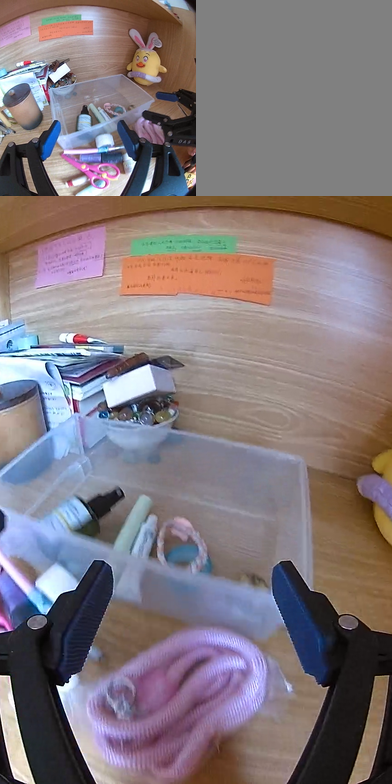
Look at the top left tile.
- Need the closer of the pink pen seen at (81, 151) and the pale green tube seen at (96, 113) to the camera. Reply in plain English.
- The closer one is the pink pen.
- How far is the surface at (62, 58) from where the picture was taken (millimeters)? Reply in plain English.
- About 321 mm.
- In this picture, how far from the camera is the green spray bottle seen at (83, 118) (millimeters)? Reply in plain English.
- The green spray bottle seen at (83, 118) sits about 208 mm away.
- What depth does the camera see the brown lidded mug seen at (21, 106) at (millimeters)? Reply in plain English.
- It's 158 mm away.
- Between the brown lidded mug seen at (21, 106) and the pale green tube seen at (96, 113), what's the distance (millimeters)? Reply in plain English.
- I'd say 198 mm.
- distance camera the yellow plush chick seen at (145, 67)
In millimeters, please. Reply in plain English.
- I'd estimate 348 mm.
